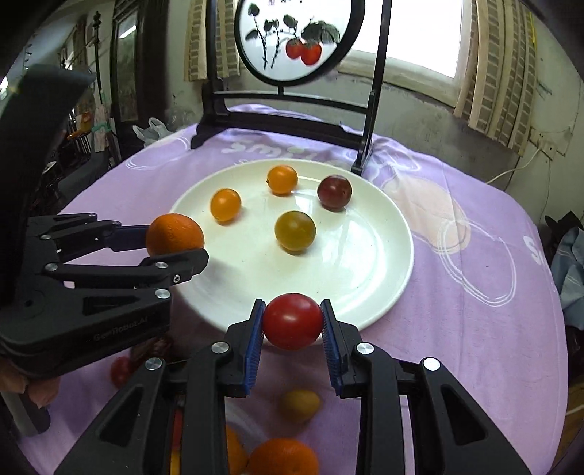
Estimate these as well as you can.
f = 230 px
Relative to the spot at (463,300), the spot at (376,68) is further back by 5 centimeters.
Depth-wise, of the spot at (352,140) and the spot at (423,213), the nearer is the spot at (423,213).
Of the spot at (171,194) and the spot at (332,420), the more distant from the viewpoint is the spot at (171,194).
The picture puts the spot at (114,193) at a depth of 29 centimeters.
Between the spot at (352,140) and the spot at (376,68), the distance is 14 centimeters.
